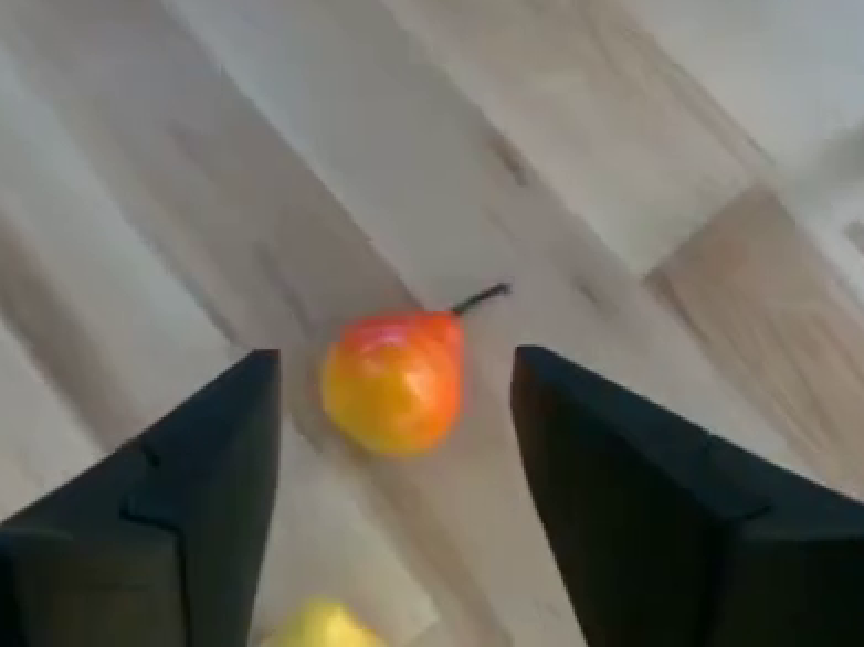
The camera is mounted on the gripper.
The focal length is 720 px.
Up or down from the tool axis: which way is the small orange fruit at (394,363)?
down

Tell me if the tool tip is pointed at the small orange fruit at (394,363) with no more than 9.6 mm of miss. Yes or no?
no

